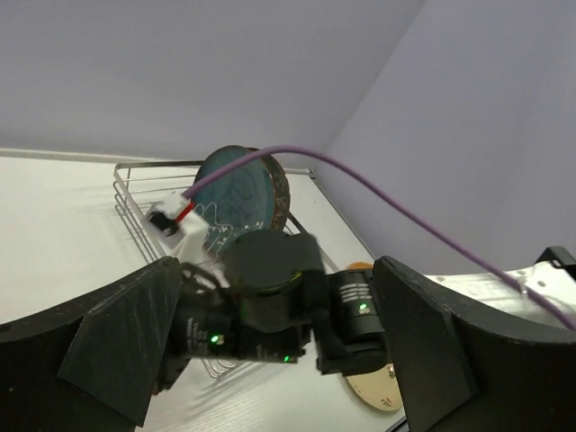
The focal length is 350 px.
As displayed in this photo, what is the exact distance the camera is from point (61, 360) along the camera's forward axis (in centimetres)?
7.1

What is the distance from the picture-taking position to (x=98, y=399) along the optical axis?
84 millimetres

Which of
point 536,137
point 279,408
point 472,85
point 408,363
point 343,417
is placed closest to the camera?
point 408,363

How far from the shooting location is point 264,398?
21.37 inches

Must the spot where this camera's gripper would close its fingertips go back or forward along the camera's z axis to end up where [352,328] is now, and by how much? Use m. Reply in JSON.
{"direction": "forward", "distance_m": 0.130}

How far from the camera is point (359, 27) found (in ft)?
2.835

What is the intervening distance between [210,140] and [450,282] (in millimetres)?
732

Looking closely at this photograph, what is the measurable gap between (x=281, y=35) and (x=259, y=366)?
2.247ft

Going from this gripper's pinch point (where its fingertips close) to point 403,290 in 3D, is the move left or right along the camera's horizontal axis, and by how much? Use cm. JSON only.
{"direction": "right", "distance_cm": 4.1}

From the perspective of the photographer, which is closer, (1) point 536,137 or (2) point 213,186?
(2) point 213,186

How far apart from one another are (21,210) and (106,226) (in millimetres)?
128

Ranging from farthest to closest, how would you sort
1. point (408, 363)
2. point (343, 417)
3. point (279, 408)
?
point (343, 417) > point (279, 408) > point (408, 363)

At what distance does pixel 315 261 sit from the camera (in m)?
0.243

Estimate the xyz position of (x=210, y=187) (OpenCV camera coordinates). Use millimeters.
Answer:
(-157, -65, 687)

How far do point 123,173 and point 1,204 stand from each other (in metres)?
0.227

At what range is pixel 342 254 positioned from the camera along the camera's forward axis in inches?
36.33

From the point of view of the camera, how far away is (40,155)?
681 mm

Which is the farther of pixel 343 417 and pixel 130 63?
pixel 130 63

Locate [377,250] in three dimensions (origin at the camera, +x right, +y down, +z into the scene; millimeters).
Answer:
(259, 88, 1050)

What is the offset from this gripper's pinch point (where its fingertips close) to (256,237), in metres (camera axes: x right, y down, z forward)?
(-0.019, -0.004, 0.109)

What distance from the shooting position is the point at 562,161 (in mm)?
715

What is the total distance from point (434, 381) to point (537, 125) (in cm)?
85.5

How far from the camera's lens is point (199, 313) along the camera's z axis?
11.33 inches

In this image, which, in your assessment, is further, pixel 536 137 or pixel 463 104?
pixel 463 104

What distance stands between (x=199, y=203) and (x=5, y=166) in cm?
34.1

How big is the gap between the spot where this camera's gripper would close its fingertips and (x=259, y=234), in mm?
113

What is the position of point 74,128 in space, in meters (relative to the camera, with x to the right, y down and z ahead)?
(-0.443, -0.190, 0.714)
